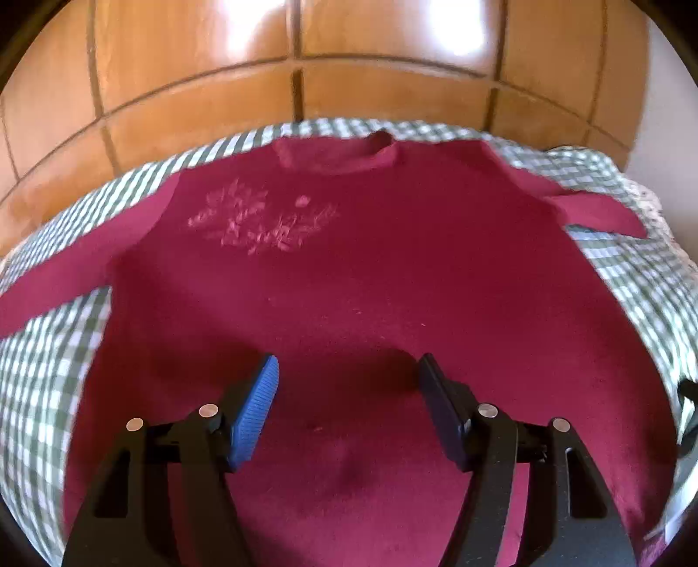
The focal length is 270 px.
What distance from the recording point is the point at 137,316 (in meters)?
0.14

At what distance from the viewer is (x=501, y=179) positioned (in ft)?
0.84

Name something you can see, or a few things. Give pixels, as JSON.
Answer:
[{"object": "pale pink floral design", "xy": [266, 218]}]

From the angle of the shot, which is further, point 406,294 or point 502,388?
point 406,294

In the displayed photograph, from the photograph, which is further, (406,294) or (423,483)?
(406,294)

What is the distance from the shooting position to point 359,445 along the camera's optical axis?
4.36 inches

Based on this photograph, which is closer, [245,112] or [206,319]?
[206,319]

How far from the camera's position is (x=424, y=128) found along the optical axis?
1.295 feet

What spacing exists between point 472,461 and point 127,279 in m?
0.24

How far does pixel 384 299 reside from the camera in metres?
0.16

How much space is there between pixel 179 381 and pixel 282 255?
0.10 meters

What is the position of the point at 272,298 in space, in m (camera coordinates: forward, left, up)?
(0.153, 0.045, -0.003)

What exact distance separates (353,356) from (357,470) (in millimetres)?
60

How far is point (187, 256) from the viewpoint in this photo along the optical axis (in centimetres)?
17.7

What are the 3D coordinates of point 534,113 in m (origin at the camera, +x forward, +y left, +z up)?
(0.387, -0.411, 0.398)

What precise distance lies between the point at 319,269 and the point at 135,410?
0.476 ft

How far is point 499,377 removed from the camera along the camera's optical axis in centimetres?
12.9

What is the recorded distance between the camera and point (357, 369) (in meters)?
0.14
